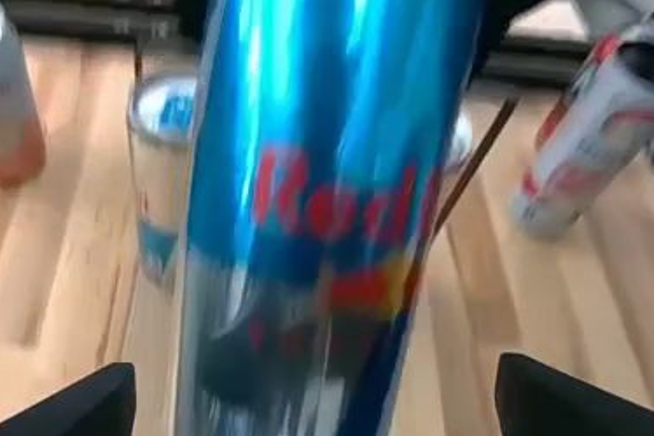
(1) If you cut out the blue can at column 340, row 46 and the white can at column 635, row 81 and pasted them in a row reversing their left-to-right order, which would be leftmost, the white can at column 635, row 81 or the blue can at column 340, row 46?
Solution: the white can
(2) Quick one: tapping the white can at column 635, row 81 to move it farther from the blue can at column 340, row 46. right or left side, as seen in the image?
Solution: left
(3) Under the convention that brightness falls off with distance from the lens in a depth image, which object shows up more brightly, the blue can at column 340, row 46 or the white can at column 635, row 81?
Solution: the blue can
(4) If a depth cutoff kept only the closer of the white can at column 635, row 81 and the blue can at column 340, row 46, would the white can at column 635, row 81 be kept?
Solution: no
